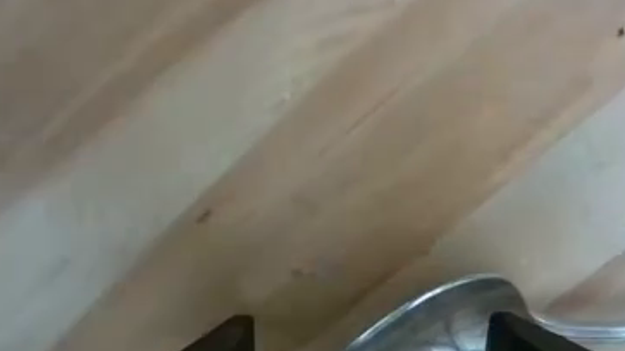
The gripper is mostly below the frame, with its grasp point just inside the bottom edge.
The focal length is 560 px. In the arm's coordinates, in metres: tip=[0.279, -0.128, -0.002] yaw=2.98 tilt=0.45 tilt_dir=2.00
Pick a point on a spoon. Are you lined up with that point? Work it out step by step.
Spoon: pixel (424, 344)
Going straight down, the gripper lands at: (362, 306)
Gap right in the image: about 0.011 m
Gap up in the image: about -0.008 m
Image right, in the arm's axes = (cos(yaw), sin(yaw)) = (cos(2.98), sin(2.98)) = (-0.987, 0.161)
Image up, in the arm's axes = (-sin(yaw), cos(yaw)) = (-0.161, -0.987)
Move = gap right * image right + gap up * image up = 0.011 * (-0.987, 0.161) + (-0.008) * (-0.161, -0.987) = (-0.010, 0.010) m
Goal = tip + move = (0.279, -0.128) + (-0.010, 0.010) = (0.269, -0.118) m
Length of the move = sqrt((-0.010)^2 + 0.010^2) = 0.014 m
Lined up (within 0.02 m)? 0.014 < 0.02, so yes
